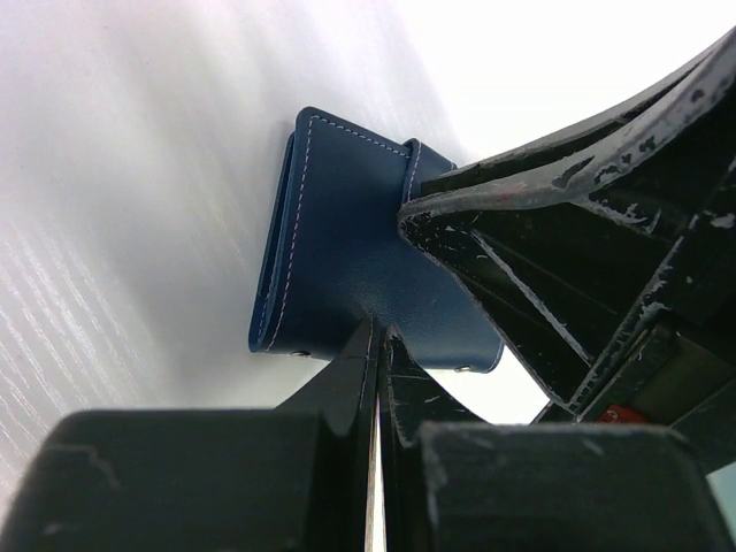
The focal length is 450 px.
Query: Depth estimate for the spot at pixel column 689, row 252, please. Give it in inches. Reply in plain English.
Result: The range from the camera to the spot at pixel column 689, row 252 is 3.0 in.
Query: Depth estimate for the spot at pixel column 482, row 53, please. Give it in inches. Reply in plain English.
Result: The range from the camera to the spot at pixel column 482, row 53 is 8.1 in.
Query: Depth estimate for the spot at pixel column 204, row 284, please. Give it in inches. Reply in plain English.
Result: The range from the camera to the spot at pixel column 204, row 284 is 5.3 in.
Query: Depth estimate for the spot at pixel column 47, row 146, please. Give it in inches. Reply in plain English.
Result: The range from the camera to the spot at pixel column 47, row 146 is 4.4 in.
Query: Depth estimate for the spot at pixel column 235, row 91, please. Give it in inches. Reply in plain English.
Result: The range from the camera to the spot at pixel column 235, row 91 is 5.5 in.
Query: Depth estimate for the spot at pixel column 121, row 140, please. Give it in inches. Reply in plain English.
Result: The range from the camera to the spot at pixel column 121, row 140 is 4.8 in.
